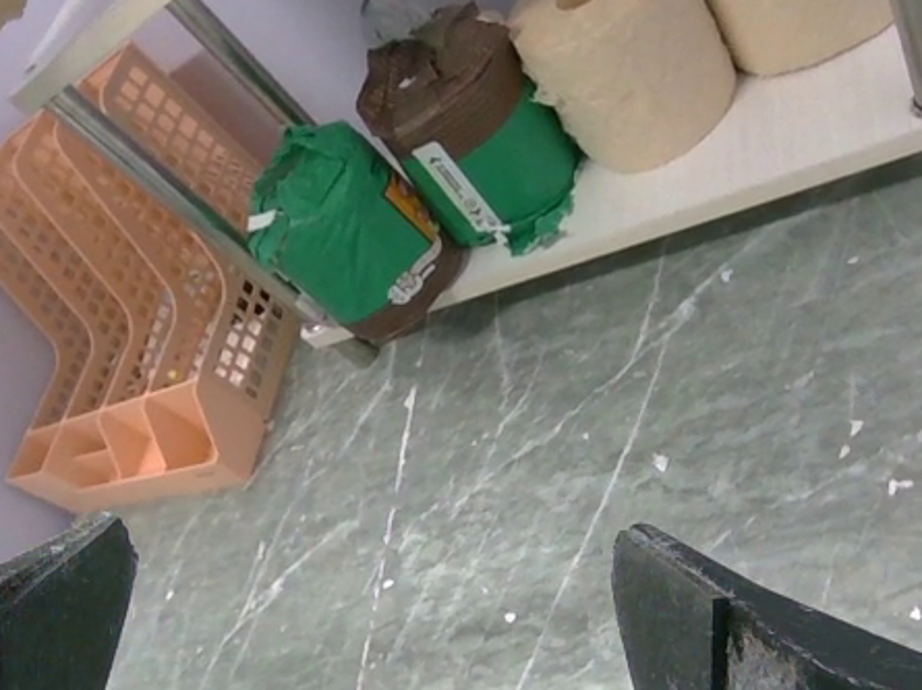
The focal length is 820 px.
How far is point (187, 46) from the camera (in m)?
0.77
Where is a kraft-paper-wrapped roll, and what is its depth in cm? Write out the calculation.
Location: (616, 36)
Endpoints: (542, 90), (708, 15)
Size in the image = sqrt((708 - 542)**2 + (90 - 15)**2) = 182 px
True size ~ 10.5 cm
Depth = focal length * true size / size in the image = 820 * 10.5 / 182 = 47.3 cm
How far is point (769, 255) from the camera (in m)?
0.53
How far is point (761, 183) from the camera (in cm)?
47.6
